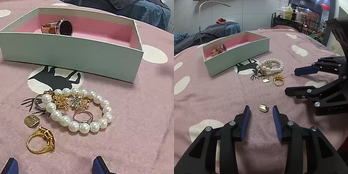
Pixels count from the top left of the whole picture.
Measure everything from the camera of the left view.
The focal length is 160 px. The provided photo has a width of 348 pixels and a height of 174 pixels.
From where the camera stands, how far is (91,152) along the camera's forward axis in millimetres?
127

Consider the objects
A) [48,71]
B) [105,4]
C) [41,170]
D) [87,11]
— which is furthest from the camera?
[105,4]

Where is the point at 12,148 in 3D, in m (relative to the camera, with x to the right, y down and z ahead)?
(-0.061, 0.051, 0.118)

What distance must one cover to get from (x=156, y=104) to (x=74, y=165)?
4.89 inches

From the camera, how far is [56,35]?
0.627 feet

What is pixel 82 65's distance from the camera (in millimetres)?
213

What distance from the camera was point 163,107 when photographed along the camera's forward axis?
182 millimetres

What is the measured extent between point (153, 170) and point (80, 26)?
292mm

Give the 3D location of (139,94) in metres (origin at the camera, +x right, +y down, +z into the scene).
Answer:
(0.067, 0.007, 0.197)

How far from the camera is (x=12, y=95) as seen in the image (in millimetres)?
171

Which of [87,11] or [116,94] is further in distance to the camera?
[87,11]

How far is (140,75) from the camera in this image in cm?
22.9

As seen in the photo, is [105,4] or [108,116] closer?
[108,116]

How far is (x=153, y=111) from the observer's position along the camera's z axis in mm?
175

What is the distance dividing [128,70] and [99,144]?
0.107m

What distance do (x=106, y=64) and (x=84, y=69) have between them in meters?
0.031

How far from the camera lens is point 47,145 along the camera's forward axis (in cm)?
12.5
